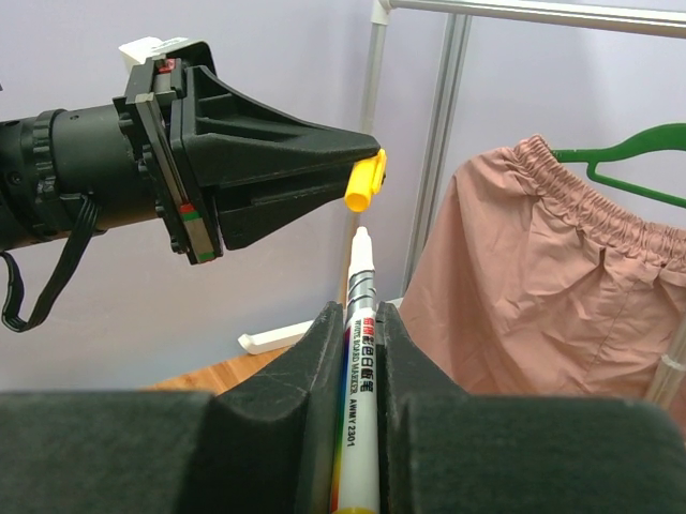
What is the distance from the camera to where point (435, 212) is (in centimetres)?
92.9

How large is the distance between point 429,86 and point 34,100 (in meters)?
0.59

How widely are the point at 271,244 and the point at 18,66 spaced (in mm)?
392

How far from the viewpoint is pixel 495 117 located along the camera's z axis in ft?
2.52

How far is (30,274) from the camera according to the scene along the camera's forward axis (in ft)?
1.93

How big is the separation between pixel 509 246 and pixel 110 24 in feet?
1.65

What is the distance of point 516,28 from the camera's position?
2.312 feet

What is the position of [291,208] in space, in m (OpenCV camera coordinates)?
(-0.023, -0.022, 0.214)

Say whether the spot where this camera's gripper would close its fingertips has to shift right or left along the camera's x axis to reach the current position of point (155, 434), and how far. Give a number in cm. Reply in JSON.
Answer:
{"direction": "left", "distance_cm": 2.0}

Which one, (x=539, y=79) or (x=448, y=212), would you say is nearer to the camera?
(x=448, y=212)

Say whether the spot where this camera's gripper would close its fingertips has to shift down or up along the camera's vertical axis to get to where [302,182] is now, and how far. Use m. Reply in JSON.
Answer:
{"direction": "up", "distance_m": 0.052}

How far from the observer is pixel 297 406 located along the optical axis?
69 millimetres

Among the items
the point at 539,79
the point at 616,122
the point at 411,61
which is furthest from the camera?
the point at 411,61

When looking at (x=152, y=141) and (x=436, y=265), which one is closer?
(x=152, y=141)

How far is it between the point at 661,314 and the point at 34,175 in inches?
19.17

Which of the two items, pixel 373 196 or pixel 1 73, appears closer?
pixel 1 73

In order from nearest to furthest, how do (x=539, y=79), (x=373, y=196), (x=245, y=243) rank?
(x=245, y=243) → (x=539, y=79) → (x=373, y=196)

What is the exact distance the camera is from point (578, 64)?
0.64 m

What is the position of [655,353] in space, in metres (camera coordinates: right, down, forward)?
(0.302, 0.094, 0.419)

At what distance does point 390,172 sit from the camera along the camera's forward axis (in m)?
0.86

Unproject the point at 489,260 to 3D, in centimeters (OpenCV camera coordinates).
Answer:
(15.4, 0.4, 47.4)

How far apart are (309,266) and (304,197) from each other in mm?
630

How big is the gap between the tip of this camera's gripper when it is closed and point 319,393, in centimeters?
6.9

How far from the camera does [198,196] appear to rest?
0.650 feet

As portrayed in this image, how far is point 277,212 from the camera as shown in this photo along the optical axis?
0.21m

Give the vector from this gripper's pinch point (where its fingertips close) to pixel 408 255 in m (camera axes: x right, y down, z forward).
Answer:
(0.136, -0.022, 0.832)

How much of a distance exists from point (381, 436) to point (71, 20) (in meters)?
0.59
